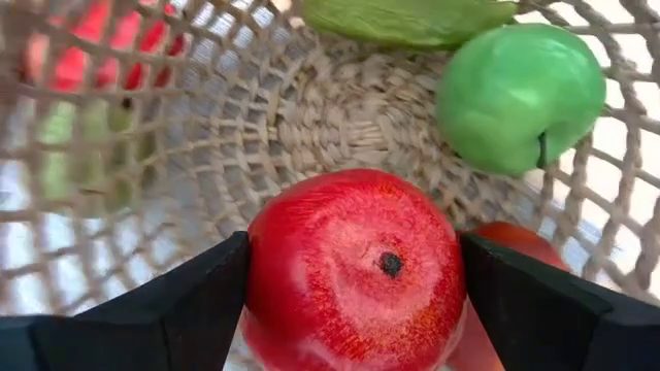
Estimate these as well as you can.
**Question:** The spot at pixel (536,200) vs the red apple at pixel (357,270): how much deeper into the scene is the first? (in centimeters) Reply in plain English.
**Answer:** It's 14 cm farther away.

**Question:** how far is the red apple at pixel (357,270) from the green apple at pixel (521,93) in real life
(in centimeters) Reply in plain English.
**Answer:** About 14 cm.

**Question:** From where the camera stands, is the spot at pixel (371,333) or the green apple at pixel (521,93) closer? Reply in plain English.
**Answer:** It's the spot at pixel (371,333).

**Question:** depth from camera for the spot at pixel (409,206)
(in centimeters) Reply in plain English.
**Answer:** Maybe 10 cm.

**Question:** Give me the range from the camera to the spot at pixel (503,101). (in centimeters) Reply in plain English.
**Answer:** Around 17 cm.

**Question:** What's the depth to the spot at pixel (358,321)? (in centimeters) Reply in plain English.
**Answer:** The camera is 9 cm from the spot at pixel (358,321).

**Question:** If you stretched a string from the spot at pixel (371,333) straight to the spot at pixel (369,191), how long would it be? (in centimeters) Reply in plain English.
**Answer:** 4 cm

